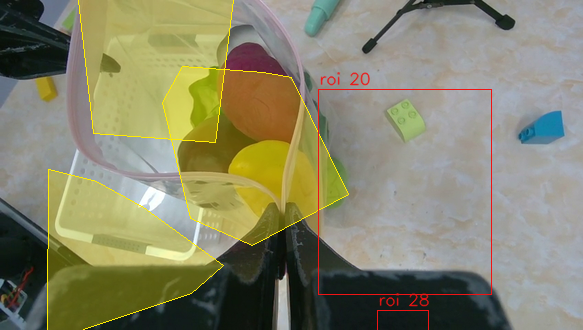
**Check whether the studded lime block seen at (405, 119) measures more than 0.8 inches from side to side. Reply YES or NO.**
YES

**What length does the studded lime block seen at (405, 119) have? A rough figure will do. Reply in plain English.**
close to 2 inches

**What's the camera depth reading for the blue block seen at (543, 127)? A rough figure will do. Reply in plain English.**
The blue block seen at (543, 127) sits about 14 inches away.

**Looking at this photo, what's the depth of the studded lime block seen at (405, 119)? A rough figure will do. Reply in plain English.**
The camera is 15 inches from the studded lime block seen at (405, 119).

